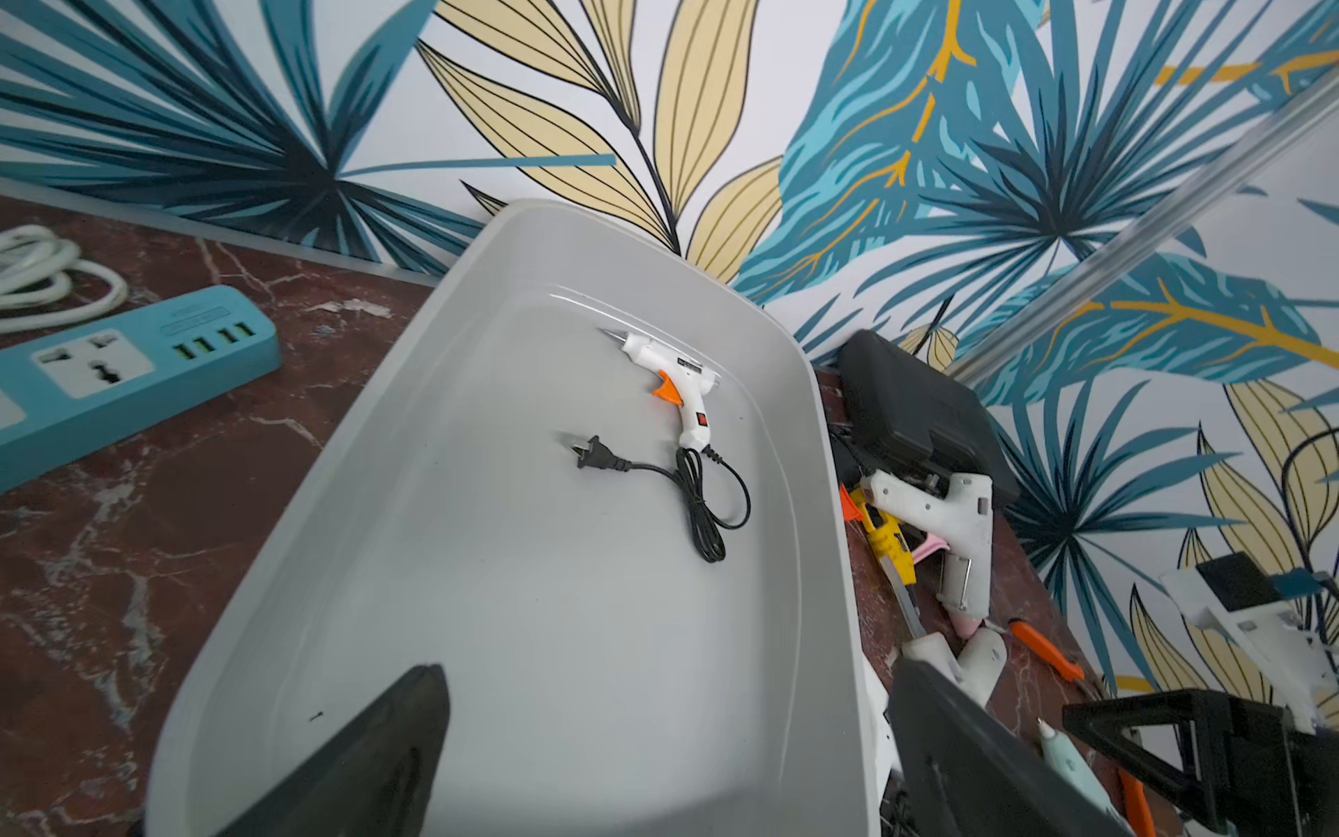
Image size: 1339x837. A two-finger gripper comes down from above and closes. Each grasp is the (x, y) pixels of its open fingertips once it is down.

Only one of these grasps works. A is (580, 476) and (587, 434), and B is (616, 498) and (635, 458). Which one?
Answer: A

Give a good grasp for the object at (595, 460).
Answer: [[598, 490], [598, 428]]

